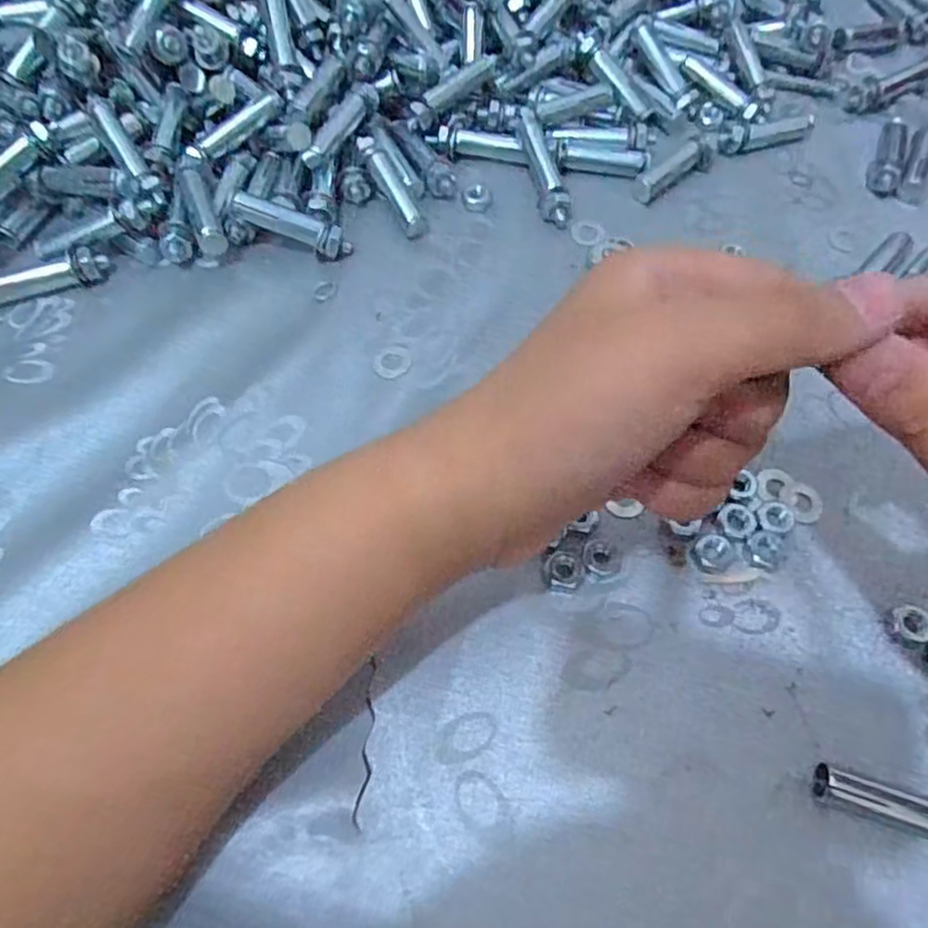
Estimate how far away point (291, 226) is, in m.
0.300
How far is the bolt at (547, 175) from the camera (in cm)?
33.0
